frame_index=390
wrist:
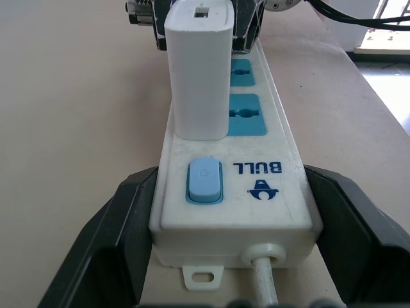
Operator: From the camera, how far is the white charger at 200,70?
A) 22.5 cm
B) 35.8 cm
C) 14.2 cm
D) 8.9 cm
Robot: D)
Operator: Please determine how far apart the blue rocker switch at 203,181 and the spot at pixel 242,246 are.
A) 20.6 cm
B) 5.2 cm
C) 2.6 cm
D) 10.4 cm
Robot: C)
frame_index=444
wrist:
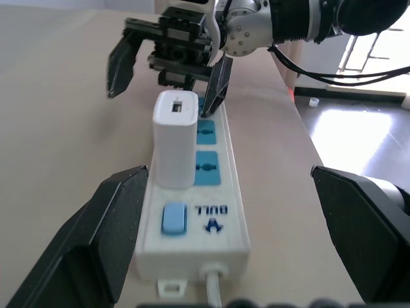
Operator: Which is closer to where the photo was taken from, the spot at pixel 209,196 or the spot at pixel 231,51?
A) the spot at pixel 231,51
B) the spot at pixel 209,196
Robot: B)
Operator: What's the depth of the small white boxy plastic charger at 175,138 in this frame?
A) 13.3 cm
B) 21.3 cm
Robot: A)
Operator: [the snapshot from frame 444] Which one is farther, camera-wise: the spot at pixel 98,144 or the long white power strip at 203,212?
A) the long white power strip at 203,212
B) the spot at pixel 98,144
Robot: B)
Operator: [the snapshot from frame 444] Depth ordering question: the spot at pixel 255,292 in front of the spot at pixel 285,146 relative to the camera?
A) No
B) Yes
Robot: B)
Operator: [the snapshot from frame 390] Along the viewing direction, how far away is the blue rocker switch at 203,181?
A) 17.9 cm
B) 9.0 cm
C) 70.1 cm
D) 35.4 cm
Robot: B)
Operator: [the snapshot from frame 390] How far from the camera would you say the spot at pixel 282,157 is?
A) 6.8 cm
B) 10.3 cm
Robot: B)
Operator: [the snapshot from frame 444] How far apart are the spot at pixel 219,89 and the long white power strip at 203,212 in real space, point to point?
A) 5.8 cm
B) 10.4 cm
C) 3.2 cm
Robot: B)
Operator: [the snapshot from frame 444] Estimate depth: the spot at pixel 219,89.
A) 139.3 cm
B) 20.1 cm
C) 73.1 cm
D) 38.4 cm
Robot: B)
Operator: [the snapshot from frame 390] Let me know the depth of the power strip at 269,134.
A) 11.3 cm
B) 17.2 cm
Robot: A)
